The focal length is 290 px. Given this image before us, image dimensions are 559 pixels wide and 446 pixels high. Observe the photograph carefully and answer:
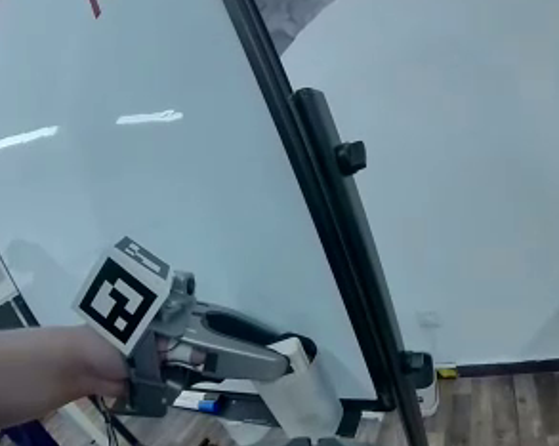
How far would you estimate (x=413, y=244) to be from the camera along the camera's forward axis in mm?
1038

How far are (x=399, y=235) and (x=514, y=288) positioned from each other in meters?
0.505

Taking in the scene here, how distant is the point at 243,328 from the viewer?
29.7cm

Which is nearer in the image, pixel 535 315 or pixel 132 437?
pixel 535 315

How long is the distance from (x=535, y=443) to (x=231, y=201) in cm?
132.2

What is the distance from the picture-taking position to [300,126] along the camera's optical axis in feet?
0.723

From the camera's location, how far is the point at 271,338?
290mm

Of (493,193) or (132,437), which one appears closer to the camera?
(493,193)

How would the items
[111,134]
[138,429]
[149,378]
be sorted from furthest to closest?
[138,429], [111,134], [149,378]

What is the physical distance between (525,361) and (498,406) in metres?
0.244

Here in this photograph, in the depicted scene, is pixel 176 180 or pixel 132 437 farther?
pixel 132 437

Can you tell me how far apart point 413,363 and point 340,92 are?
98.2 cm

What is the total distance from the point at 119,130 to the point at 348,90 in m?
0.862

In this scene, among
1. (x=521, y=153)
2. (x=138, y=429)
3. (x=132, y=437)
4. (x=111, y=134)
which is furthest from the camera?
(x=138, y=429)

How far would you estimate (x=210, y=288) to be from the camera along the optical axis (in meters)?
0.340

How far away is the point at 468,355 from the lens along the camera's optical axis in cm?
103.2

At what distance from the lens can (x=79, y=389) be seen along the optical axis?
21.4cm

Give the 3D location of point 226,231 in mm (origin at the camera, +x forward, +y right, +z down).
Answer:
(301, -55, 8)

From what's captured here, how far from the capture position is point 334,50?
3.204 feet

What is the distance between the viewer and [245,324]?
0.298m

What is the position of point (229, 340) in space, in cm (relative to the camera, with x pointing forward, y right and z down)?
(24.2, -4.7, 10.3)

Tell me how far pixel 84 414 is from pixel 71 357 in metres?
1.556

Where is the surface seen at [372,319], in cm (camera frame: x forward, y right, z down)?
(23.9, 8.4, 8.5)
